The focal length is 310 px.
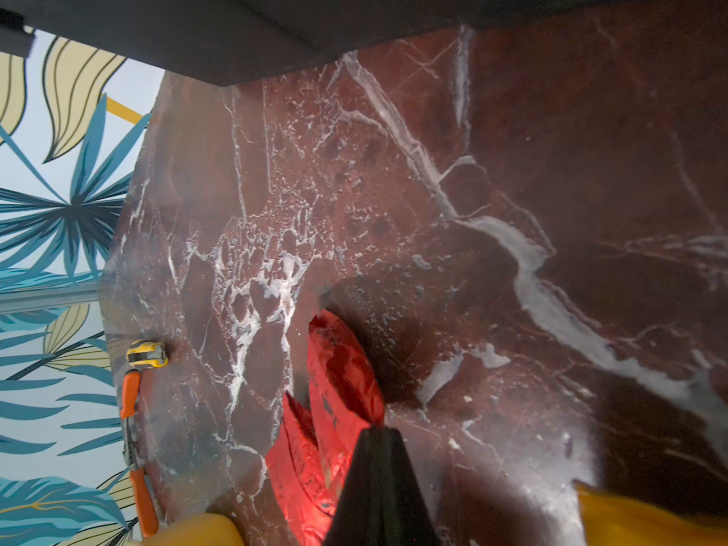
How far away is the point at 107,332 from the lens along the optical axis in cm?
65.0

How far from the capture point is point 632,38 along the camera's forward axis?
84 mm

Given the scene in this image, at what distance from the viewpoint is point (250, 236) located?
0.777 feet

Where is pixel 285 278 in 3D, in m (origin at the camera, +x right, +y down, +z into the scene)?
(-0.052, 0.003, 0.211)

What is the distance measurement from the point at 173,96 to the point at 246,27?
0.810 ft

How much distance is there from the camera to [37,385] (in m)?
0.631

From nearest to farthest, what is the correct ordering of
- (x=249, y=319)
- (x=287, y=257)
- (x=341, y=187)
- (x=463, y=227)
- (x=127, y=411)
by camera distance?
(x=463, y=227) < (x=341, y=187) < (x=287, y=257) < (x=249, y=319) < (x=127, y=411)

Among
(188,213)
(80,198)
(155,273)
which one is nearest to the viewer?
(188,213)

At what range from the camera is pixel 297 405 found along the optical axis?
195mm

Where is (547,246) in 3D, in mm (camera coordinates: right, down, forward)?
(64, -9, 104)

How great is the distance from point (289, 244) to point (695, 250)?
187 mm

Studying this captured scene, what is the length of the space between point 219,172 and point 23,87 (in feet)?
0.844

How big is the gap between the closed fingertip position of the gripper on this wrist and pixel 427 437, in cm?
6.0

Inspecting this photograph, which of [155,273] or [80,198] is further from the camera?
[80,198]

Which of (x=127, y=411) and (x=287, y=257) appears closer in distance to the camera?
(x=287, y=257)

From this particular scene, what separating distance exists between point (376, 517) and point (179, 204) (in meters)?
0.345

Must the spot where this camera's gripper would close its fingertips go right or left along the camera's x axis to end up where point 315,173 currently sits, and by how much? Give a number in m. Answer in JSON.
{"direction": "left", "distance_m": 0.033}

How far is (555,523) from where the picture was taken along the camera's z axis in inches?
4.33

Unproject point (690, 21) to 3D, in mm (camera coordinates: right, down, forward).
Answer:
(86, -61, 76)

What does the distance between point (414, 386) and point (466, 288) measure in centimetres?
5.3

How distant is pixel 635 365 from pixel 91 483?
891 mm

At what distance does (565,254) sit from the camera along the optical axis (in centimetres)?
10.0

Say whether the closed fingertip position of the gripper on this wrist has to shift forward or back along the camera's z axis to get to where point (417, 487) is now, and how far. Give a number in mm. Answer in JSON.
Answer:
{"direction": "back", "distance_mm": 24}

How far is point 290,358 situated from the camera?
0.705ft

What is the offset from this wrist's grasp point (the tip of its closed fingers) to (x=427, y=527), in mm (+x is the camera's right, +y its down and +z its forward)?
(8, -3, -35)

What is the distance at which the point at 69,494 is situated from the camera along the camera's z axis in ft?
1.982
